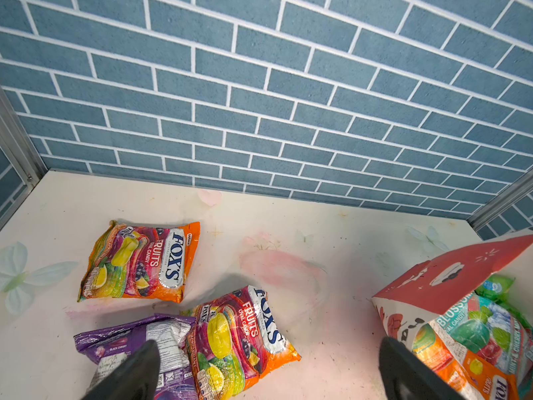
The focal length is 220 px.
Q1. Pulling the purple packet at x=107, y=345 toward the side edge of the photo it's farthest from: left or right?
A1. right

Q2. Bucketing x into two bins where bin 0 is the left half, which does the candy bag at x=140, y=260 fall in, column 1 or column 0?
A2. column 0

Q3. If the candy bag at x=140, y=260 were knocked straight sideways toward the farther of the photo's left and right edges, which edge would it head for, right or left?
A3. right

